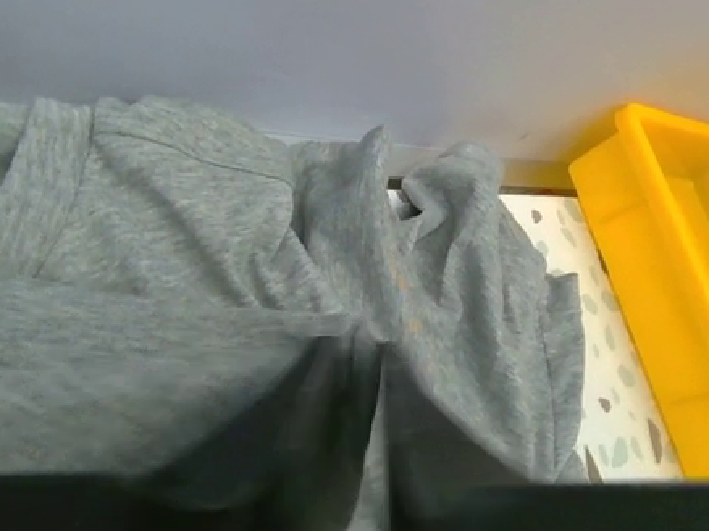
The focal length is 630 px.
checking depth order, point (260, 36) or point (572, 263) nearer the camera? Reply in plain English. Closer: point (260, 36)
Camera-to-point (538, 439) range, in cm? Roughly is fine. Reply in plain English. Roughly 29 cm.
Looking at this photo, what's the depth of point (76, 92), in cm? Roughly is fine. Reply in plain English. Maybe 24 cm.
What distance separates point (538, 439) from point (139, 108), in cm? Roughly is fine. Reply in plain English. 22 cm or so.
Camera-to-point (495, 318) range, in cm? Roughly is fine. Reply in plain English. Somewhere near 29 cm.
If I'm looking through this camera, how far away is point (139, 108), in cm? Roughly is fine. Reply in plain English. It's 22 cm away.
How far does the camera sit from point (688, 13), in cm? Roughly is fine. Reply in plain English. I'd estimate 31 cm.
